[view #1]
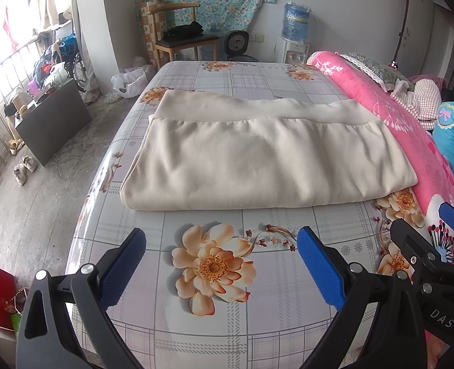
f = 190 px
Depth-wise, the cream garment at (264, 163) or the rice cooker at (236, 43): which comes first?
the cream garment
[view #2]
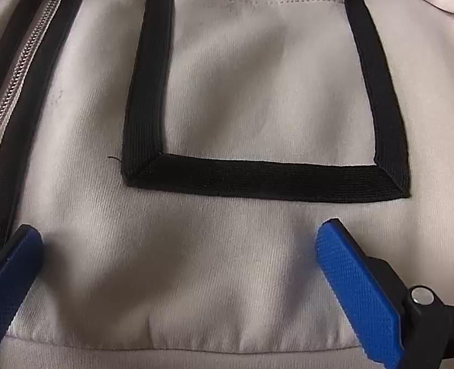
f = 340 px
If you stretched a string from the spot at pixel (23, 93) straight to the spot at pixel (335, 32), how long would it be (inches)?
6.0 inches
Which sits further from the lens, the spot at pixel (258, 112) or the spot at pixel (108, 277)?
the spot at pixel (258, 112)
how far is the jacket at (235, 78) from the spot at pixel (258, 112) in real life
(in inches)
0.7 inches
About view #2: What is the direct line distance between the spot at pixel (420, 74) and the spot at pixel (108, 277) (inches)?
6.3 inches
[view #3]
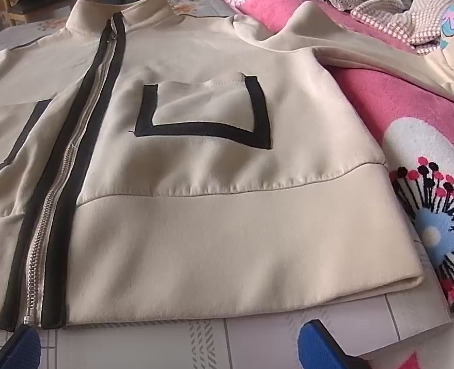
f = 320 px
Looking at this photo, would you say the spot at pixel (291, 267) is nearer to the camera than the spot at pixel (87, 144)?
yes
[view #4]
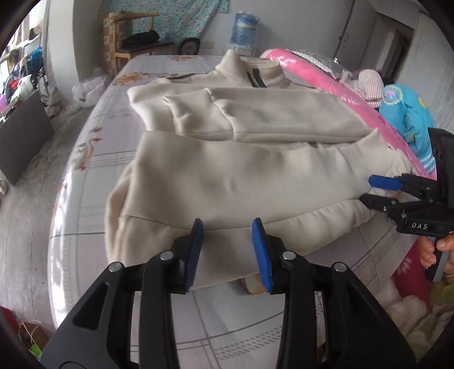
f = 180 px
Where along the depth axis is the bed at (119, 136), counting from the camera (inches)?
7.4 inches
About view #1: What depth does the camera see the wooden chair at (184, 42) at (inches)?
39.4 inches
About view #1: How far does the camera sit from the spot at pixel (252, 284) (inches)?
7.3 inches
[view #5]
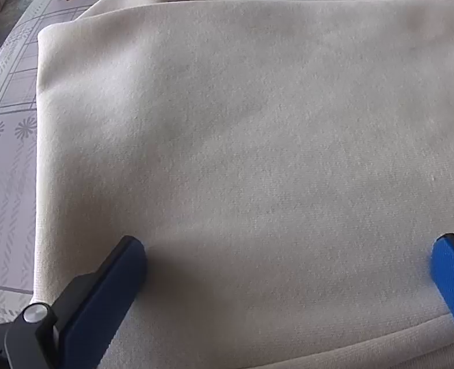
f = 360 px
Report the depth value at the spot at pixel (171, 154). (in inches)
5.2 inches
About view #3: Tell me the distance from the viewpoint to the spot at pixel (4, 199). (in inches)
8.1 inches
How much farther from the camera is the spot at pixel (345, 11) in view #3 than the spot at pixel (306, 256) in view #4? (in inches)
19.5 inches
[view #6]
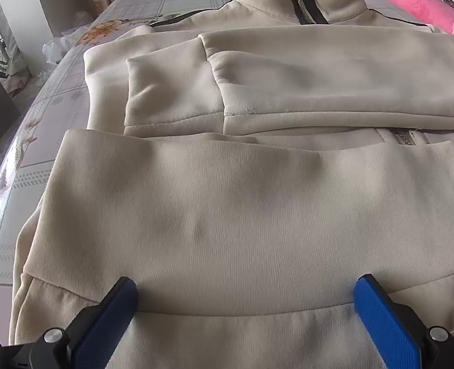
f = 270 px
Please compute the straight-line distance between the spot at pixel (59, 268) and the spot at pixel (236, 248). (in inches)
3.5 inches
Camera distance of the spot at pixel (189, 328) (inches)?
3.9 inches
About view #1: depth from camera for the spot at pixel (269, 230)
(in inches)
8.7 inches
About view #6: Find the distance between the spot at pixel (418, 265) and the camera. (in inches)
4.1 inches
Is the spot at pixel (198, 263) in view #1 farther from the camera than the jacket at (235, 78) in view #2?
yes
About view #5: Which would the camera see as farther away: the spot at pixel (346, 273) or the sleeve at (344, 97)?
the sleeve at (344, 97)
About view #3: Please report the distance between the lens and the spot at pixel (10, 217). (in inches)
7.5 inches
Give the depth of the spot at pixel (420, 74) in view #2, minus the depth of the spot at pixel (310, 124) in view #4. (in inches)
-4.4 inches
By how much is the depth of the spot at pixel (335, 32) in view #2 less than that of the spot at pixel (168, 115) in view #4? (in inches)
1.9 inches
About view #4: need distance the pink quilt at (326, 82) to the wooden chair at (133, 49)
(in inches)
47.6 inches
